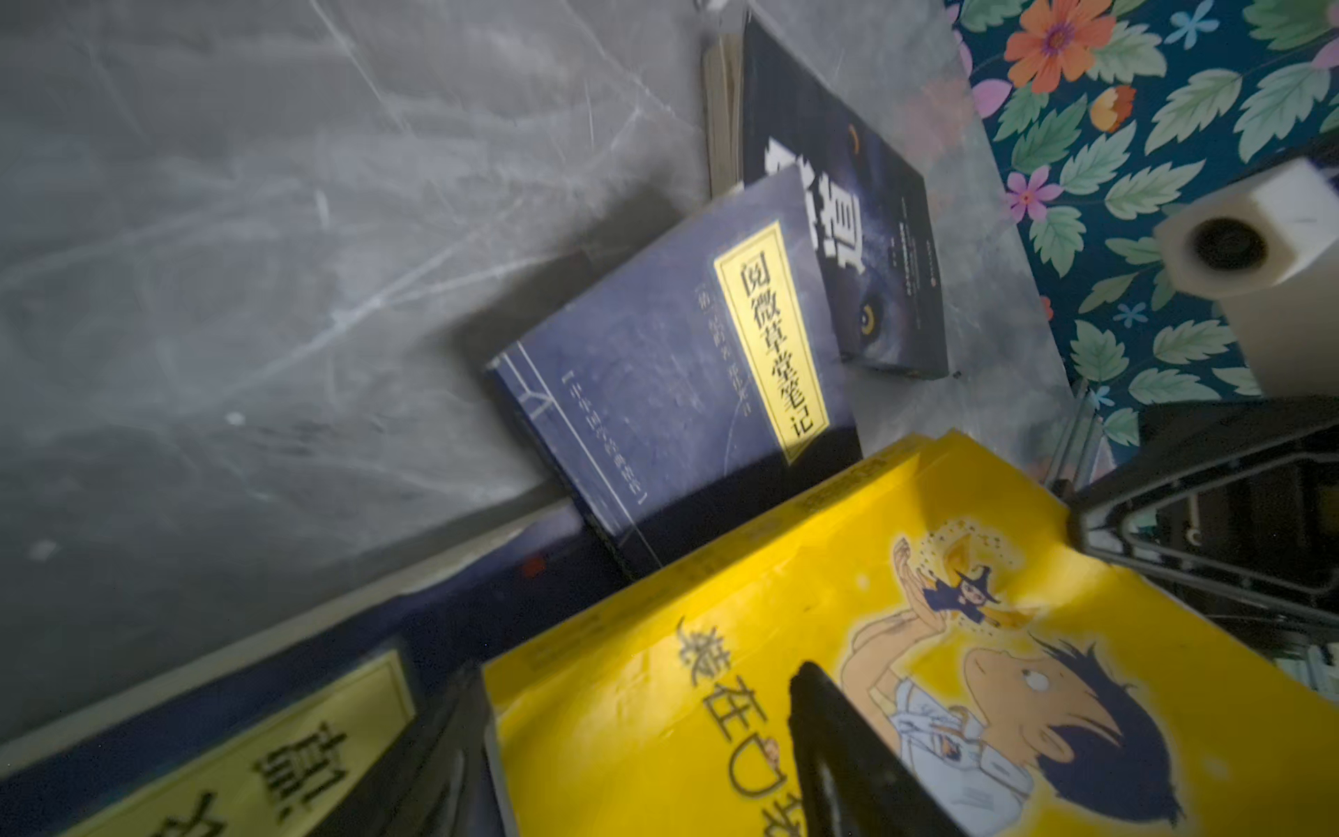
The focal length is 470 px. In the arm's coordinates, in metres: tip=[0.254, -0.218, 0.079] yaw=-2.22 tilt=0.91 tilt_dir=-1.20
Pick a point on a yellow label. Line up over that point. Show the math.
Yellow label: pixel (750, 268)
Where the gripper would land: (597, 666)
Gap right in the picture: about 0.060 m
Gap up in the picture: about 0.121 m
Picture right, in the arm's axes = (cos(yaw), sin(yaw)) = (cos(-2.22), sin(-2.22)) = (-0.605, -0.797)
Picture up, in the arm's axes = (-sin(yaw), cos(yaw)) = (0.797, -0.605)
Move = gap right * picture right + gap up * picture up = 0.060 * (-0.605, -0.797) + 0.121 * (0.797, -0.605) = (0.060, -0.121) m
Target = tip + move = (0.254, -0.218) + (0.060, -0.121) = (0.314, -0.339) m
Length of the move = sqrt(0.060^2 + (-0.121)^2) = 0.135 m
Lined up to begin with (within 0.02 m)? 0.135 >= 0.02, so no
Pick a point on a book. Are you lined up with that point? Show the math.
Book: pixel (778, 123)
Where the gripper would land: (597, 666)
Gap right in the picture: about 0.109 m
Gap up in the picture: about 0.228 m
Picture right, in the arm's axes = (cos(yaw), sin(yaw)) = (cos(-2.22), sin(-2.22)) = (-0.605, -0.797)
Picture up, in the arm's axes = (-sin(yaw), cos(yaw)) = (0.797, -0.605)
Move = gap right * picture right + gap up * picture up = 0.109 * (-0.605, -0.797) + 0.228 * (0.797, -0.605) = (0.116, -0.225) m
Target = tip + move = (0.254, -0.218) + (0.116, -0.225) = (0.370, -0.443) m
Length of the move = sqrt(0.116^2 + (-0.225)^2) = 0.253 m
Lined up (within 0.02 m)? 0.253 >= 0.02, so no
